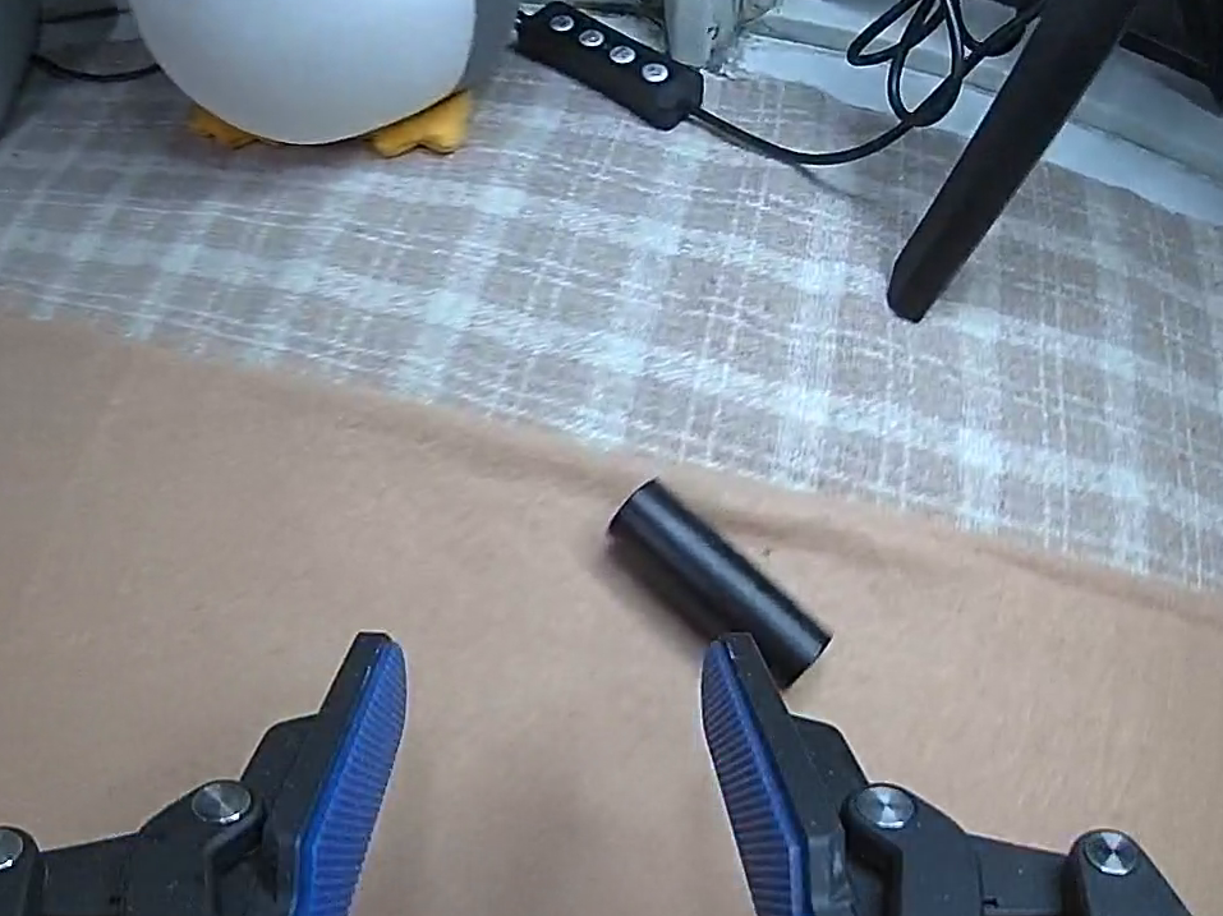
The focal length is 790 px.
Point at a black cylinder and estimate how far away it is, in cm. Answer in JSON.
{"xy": [720, 579], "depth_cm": 15.7}
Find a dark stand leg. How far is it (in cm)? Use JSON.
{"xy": [1034, 102], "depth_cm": 14.5}
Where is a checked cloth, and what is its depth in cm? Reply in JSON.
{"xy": [675, 279], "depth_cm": 20.8}
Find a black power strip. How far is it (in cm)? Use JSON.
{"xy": [612, 56], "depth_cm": 23.5}
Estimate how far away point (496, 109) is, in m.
0.245
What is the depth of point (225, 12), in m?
0.182
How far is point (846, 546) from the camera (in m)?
0.171
